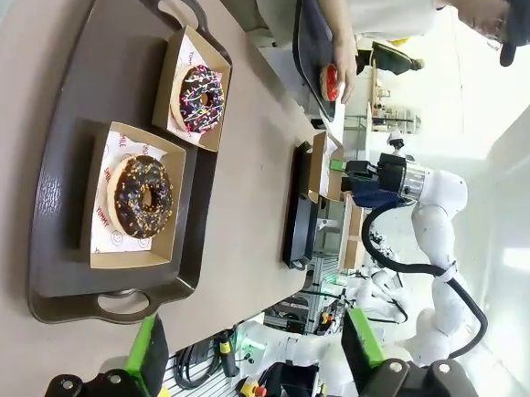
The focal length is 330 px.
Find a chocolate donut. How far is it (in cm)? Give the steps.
Location: (138, 187)
Opposite edges: (139, 155), (139, 237)
Size in pixels = 237 - 155 = 82 px
True size ~ 9.0 cm
Depth = focal length * true size / size in pixels = 330 * 9.0 / 82 = 36.2 cm
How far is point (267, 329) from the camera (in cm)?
117.0
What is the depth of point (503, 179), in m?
3.107
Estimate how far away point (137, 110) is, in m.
0.369
